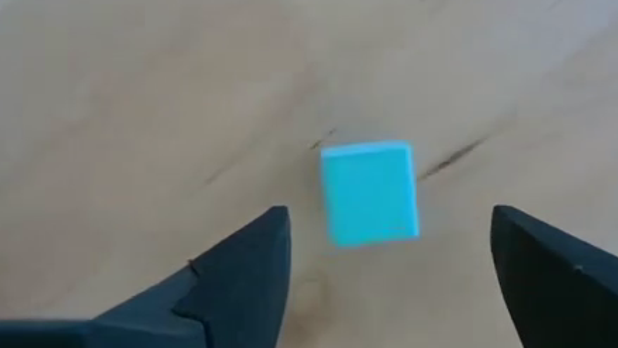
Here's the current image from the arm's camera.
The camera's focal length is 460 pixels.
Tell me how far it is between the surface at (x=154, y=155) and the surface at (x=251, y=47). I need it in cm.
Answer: 5.3 cm
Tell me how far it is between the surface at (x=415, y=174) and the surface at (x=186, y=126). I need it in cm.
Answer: 8.8 cm
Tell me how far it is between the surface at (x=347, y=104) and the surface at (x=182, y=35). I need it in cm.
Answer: 6.4 cm
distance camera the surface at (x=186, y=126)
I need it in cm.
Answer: 16.9 cm
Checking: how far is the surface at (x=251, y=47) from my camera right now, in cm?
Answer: 16.6 cm
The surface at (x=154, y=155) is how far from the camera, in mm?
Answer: 170 mm
